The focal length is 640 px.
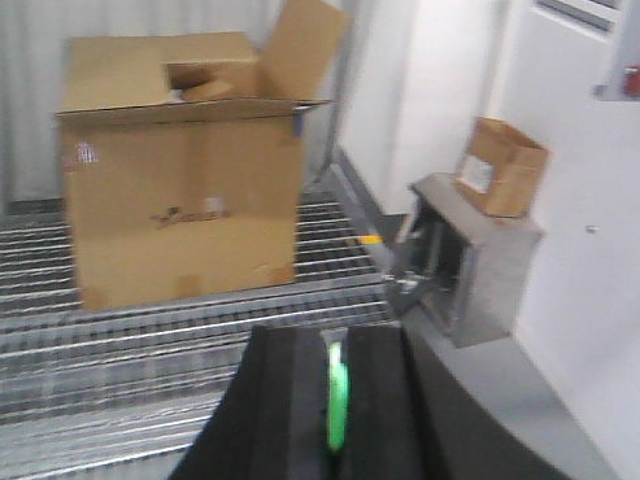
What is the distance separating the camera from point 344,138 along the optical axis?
88.58 inches

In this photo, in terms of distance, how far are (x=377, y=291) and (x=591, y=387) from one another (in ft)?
1.77

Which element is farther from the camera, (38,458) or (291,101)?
(38,458)

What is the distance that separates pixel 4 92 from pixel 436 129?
48.87 inches

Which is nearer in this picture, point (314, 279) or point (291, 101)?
point (291, 101)

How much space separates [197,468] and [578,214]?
1529 mm

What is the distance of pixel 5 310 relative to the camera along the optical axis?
1.45 m

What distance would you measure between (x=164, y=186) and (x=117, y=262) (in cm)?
20.5

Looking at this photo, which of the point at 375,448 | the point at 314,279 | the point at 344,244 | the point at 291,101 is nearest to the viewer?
the point at 375,448

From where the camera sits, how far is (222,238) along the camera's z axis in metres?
1.44

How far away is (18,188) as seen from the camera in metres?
1.93

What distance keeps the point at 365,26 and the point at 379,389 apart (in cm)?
188.1

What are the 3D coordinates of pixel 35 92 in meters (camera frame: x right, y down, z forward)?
(-0.789, -0.411, 1.785)

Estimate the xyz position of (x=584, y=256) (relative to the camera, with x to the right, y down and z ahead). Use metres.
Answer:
(0.609, 0.037, 1.470)

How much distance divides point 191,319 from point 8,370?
38.4 cm

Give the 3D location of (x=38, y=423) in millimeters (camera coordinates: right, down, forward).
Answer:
(-545, 355, 1284)

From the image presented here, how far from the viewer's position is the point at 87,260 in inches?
53.97

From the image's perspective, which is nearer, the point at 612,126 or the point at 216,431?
the point at 216,431

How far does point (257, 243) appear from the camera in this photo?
1.48 m

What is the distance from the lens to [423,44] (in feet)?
5.94

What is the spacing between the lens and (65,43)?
68.31 inches

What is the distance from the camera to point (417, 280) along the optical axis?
73.95 inches

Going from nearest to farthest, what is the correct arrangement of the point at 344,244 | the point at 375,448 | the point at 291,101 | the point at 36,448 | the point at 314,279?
the point at 375,448 → the point at 291,101 → the point at 36,448 → the point at 314,279 → the point at 344,244
